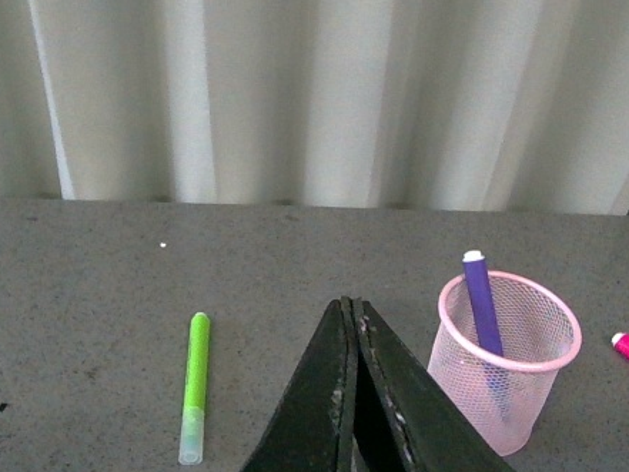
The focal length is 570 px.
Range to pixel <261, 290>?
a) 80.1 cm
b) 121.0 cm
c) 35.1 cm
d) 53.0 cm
d) 53.0 cm

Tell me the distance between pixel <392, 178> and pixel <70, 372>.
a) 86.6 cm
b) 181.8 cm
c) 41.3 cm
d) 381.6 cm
c) 41.3 cm

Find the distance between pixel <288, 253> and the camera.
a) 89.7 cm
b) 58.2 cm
b) 58.2 cm

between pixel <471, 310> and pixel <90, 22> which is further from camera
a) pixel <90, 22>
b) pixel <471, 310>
a) pixel <90, 22>

